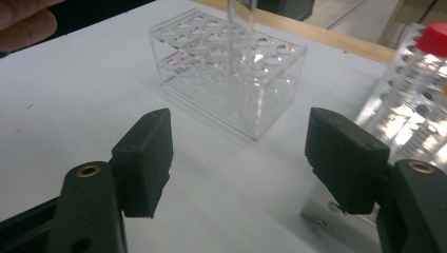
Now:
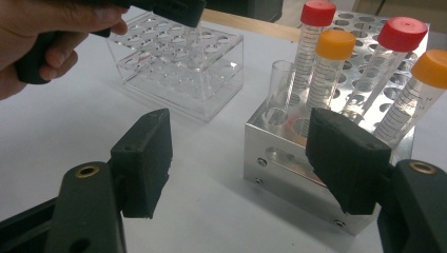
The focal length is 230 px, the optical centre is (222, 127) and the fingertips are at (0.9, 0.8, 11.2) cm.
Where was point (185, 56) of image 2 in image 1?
[237, 64]
